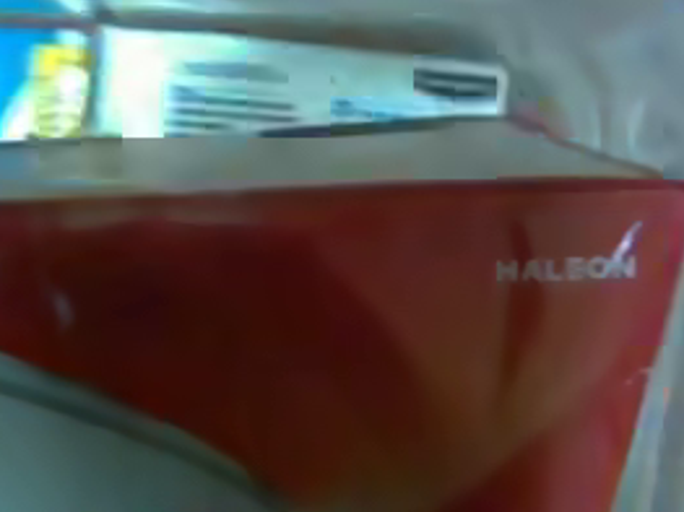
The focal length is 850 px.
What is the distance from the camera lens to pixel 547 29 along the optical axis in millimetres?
218

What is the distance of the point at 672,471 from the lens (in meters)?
0.238

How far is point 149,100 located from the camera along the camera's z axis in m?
0.168

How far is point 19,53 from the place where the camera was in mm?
171

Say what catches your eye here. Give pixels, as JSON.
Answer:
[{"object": "red-and-white packet", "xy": [191, 445]}]

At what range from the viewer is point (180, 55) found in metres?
0.167

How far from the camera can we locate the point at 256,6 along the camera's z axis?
0.210 meters

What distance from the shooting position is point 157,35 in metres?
0.167

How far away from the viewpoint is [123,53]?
16.7 centimetres
